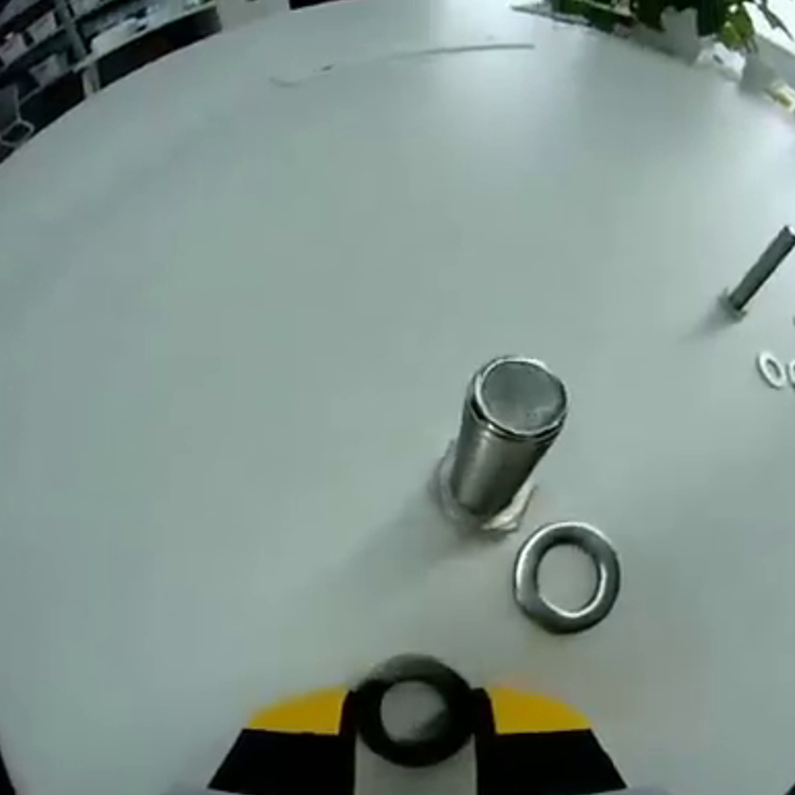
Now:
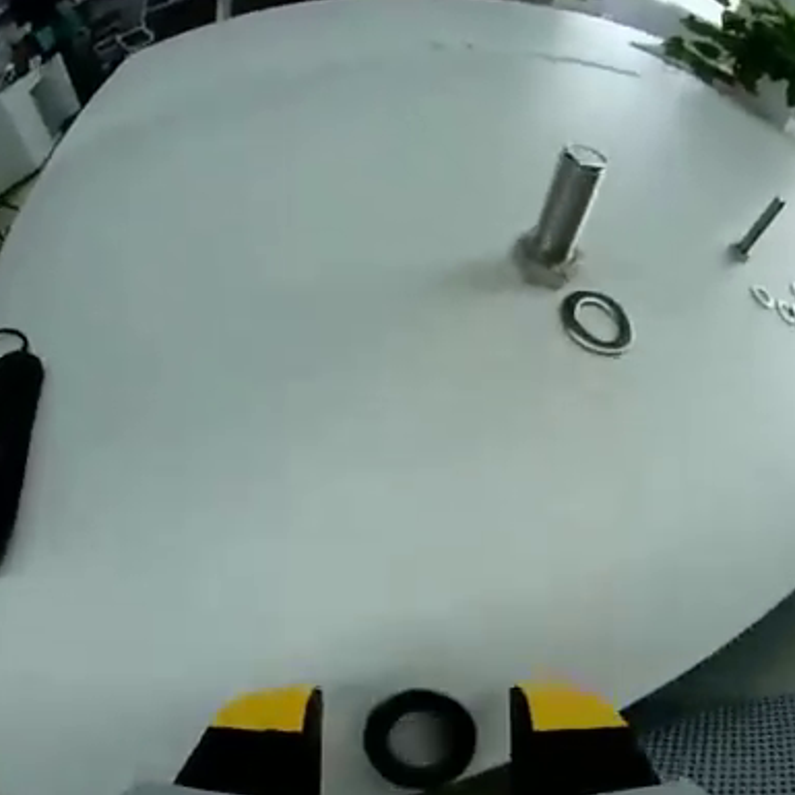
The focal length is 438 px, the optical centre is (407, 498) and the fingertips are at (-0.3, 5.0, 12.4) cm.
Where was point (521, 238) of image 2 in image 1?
[436, 470]
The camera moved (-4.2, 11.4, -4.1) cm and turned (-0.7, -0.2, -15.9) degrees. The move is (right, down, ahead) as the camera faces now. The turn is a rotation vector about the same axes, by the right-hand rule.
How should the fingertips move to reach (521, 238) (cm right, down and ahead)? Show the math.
Match in image 1: (436, 470)
Lens distortion: too large to triangulate
Depth ≈ 16.7 cm
Right of the camera ≈ 5.1 cm
Down from the camera ≈ -11.7 cm
Offset = (right, down, depth) - fingertips = (5.1, -11.7, 16.7) - (-0.3, 5.0, 12.4) = (5.4, -16.7, 4.3) cm
Between the fingers? no
